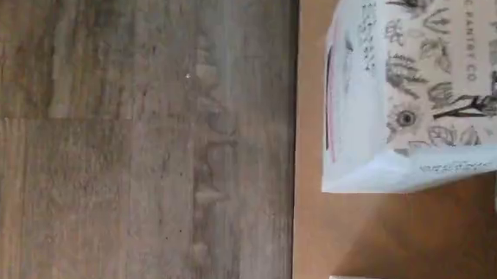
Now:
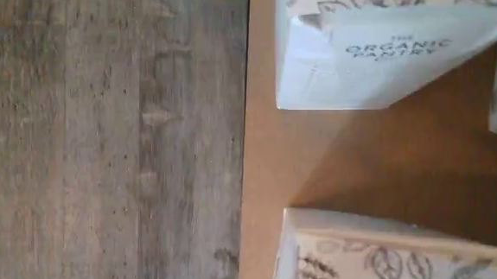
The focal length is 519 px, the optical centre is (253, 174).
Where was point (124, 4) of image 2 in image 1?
[181, 102]
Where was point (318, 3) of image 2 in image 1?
[409, 142]
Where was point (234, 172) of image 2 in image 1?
[275, 244]
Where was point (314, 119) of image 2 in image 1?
[352, 201]
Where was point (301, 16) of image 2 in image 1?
[395, 149]
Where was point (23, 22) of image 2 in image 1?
[95, 117]
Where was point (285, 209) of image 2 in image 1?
[331, 277]
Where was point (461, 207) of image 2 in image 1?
[477, 275]
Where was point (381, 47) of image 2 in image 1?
[444, 166]
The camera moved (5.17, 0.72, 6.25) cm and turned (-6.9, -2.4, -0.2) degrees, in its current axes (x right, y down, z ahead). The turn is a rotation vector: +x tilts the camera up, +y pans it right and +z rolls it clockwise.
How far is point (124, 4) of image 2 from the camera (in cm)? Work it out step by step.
Same point in image 1: (181, 102)
Lens distortion: small
With the camera's turn undone = (181, 102) rotated by (6.9, 2.4, 0.2) degrees = (202, 37)
Parallax in x = 202 − 124 = 78 px
Pixels from centre = 202 − 253 = -51 px
Depth = (focal length × move right − pixels from centre × move ahead) ÷ parallax = (519 × 5.17 − (-51) × 6.25) ÷ 78 = (2683.23 − (-318.75)) ÷ 78 = 3001.98 ÷ 78 = 38.5 cm
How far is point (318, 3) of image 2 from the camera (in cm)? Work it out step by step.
Same point in image 1: (409, 142)
Lens distortion: small
With the camera's turn undone = (409, 142) rotated by (6.9, 2.4, 0.2) degrees = (436, 78)
Parallax in x = 436 − 318 = 118 px
Pixels from centre = 436 − 253 = 183 px
Depth = (focal length × move right − pixels from centre × move ahead) ÷ parallax = (519 × 5.17 − 183 × 6.25) ÷ 118 = (2683.23 − 1143.75) ÷ 118 = 1539.48 ÷ 118 = 13.0 cm
